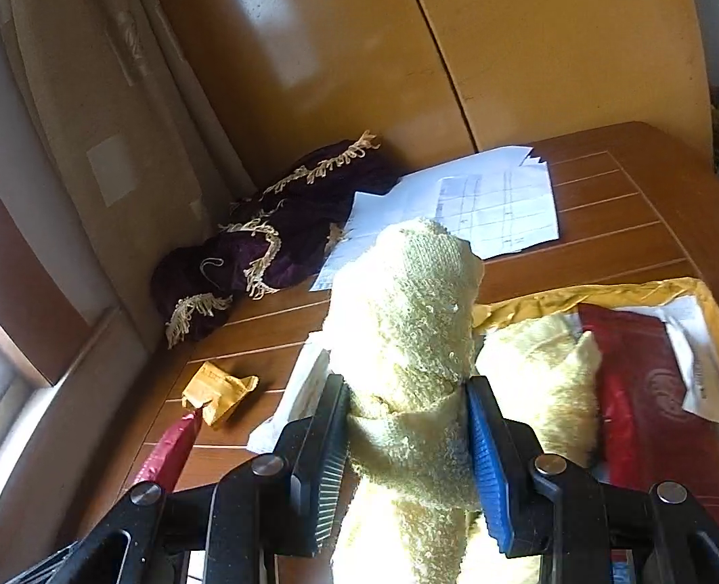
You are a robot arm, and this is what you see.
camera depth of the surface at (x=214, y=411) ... 37 centimeters
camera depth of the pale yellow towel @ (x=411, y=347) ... 11 centimeters
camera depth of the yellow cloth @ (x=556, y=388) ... 18 centimeters
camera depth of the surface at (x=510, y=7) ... 46 centimeters
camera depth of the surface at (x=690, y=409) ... 15 centimeters
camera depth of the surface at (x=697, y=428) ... 14 centimeters
